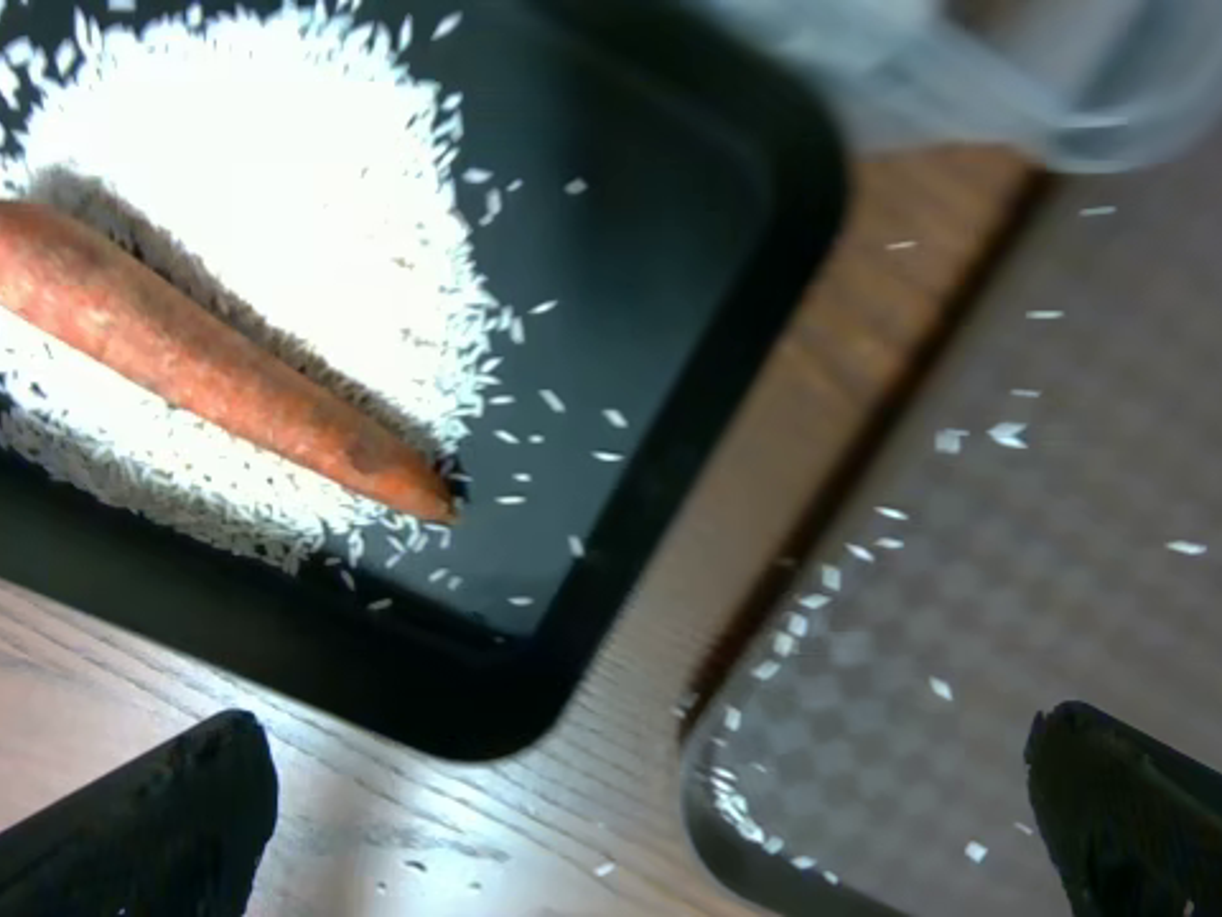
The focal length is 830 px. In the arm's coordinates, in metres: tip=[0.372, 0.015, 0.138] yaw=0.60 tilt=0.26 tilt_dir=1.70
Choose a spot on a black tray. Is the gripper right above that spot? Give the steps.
Black tray: pixel (619, 100)
Going straight down, the gripper lands at: (581, 463)
Gap right in the image ≈ 0.011 m
Gap up in the image ≈ 0.097 m
Image right, in the arm's axes = (cos(yaw), sin(yaw)) = (cos(0.60), sin(0.60)) = (0.825, 0.565)
Image up, in the arm's axes = (-sin(yaw), cos(yaw)) = (-0.565, 0.825)
Move = gap right × image right + gap up × image up = 0.011 × (0.825, 0.565) + 0.097 × (-0.565, 0.825) = (-0.046, 0.086) m
New position = tip + move = (0.372, 0.015) + (-0.046, 0.086) = (0.326, 0.101) m
Length of the move = √((-0.046)² + 0.086²) = 0.098 m
Lined up (within 0.02 m)? 0.098 ≥ 0.02, so no
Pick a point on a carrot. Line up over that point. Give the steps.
Carrot: pixel (42, 263)
Going straight down, the gripper lands at: (581, 463)
Gap right in the image ≈ -0.122 m
Gap up in the image ≈ 0.054 m
Image right, in the arm's axes = (cos(yaw), sin(yaw)) = (cos(0.60), sin(0.60)) = (0.825, 0.565)
Image up, in the arm's axes = (-sin(yaw), cos(yaw)) = (-0.565, 0.825)
Move = gap right × image right + gap up × image up = -0.122 × (0.825, 0.565) + 0.054 × (-0.565, 0.825) = (-0.131, -0.024) m
New position = tip + move = (0.372, 0.015) + (-0.131, -0.024) = (0.241, -0.009) m
Length of the move = √((-0.131)² + (-0.024)²) = 0.133 m
Lined up before the move (within 0.02 m)? 0.133 ≥ 0.02, so no
